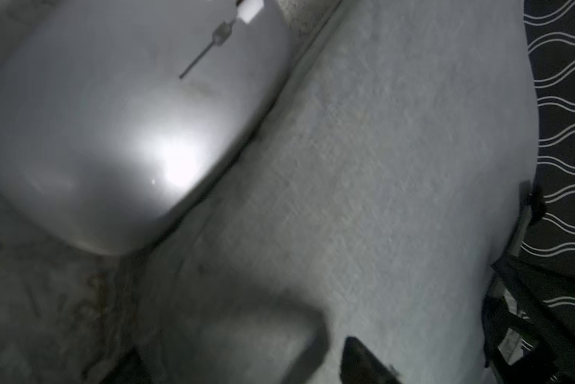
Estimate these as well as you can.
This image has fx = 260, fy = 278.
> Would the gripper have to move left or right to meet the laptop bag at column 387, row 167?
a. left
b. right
b
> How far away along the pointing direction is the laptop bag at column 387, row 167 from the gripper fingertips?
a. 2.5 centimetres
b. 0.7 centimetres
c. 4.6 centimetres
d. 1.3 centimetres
c
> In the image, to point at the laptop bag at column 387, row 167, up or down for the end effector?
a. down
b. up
b
